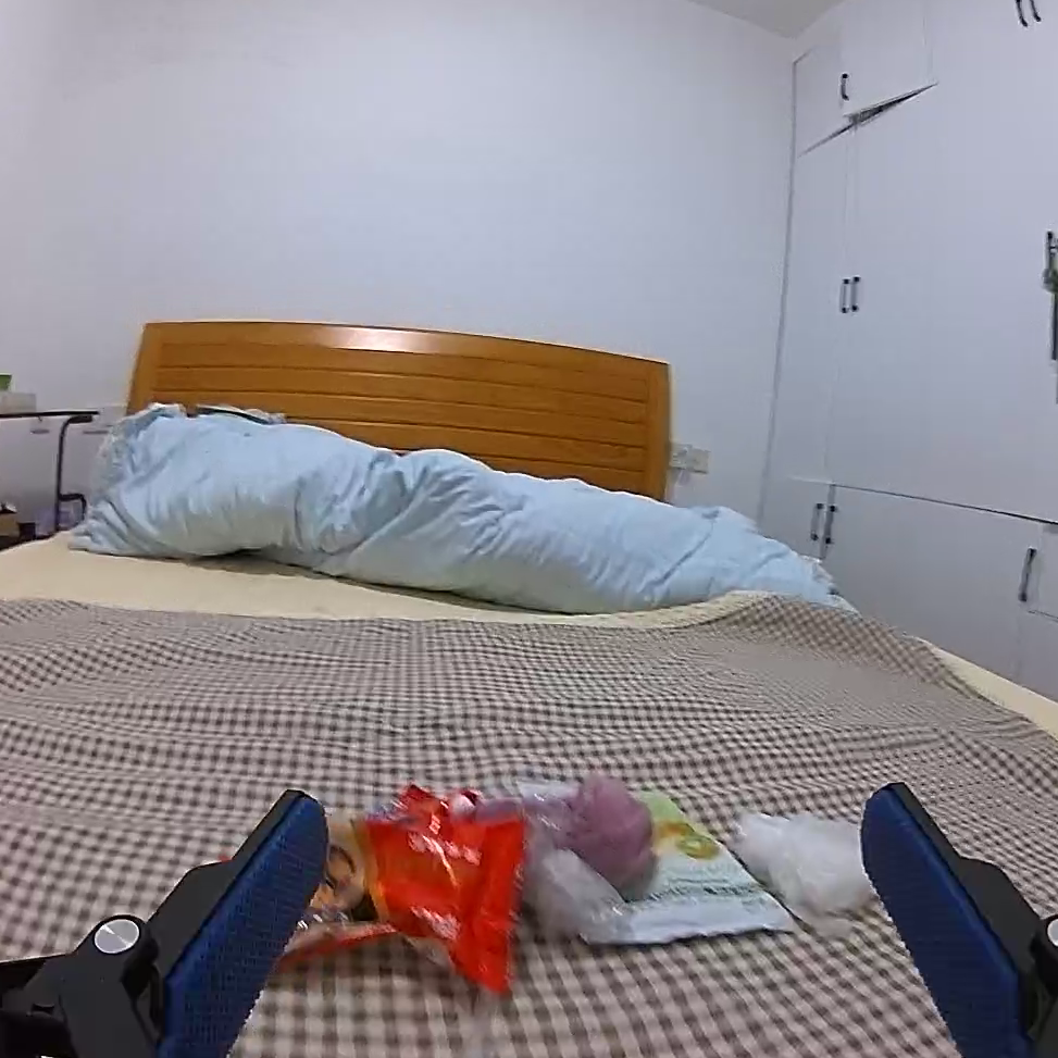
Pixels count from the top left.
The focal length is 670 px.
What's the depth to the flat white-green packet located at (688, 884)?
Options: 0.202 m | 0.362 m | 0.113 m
0.362 m
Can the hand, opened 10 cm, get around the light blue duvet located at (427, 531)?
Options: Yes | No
No
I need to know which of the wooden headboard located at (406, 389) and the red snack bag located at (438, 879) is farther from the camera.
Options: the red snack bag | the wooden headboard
the wooden headboard
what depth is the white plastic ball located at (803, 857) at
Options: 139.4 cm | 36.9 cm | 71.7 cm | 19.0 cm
36.9 cm
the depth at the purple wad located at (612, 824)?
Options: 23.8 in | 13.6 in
13.6 in
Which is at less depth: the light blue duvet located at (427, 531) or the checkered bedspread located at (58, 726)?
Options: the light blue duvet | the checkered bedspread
the checkered bedspread
